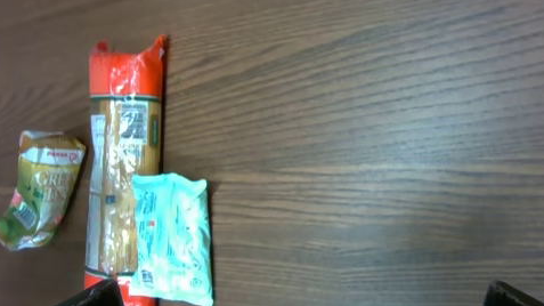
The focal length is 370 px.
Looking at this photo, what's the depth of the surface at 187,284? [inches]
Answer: 14.3
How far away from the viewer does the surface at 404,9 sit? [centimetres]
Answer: 31.3
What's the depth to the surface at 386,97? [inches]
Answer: 12.4
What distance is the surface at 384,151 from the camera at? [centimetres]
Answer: 31.4
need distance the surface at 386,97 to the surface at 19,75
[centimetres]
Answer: 46.9
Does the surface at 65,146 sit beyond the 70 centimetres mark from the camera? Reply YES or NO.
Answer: NO
